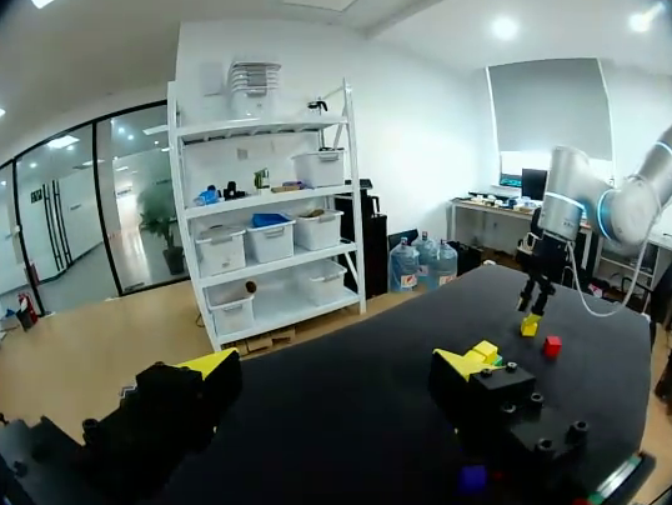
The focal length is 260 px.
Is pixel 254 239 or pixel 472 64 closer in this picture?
pixel 254 239

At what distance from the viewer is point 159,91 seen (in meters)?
2.064

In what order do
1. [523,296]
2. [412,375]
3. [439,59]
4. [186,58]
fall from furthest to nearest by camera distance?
[439,59]
[186,58]
[523,296]
[412,375]

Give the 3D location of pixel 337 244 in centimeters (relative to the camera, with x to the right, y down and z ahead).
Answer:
(1.3, -5.7, 185.3)

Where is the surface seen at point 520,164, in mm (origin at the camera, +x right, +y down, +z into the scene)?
(2340, -1129, 2609)

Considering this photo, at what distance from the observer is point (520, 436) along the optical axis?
0.043 metres

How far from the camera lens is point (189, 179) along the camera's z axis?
5.407 ft

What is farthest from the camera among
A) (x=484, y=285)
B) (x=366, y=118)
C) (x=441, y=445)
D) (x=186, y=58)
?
(x=366, y=118)

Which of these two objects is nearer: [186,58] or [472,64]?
[186,58]

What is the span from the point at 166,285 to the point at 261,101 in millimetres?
2549

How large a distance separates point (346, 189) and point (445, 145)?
5.628 ft

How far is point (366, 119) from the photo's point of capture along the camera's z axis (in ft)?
7.130

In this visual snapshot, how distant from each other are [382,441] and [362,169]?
2228mm

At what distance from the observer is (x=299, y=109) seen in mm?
1880

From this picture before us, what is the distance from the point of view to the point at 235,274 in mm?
1473

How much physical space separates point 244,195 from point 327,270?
32.68 inches

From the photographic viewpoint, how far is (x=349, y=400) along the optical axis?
377 millimetres

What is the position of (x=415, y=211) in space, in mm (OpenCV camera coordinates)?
(836, -430, 2671)

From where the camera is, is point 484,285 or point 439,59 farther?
point 439,59

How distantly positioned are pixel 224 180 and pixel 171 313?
1391 millimetres

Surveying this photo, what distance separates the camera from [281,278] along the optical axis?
7.095 ft

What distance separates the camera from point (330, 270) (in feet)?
6.518

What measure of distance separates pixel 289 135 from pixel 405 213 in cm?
138.5
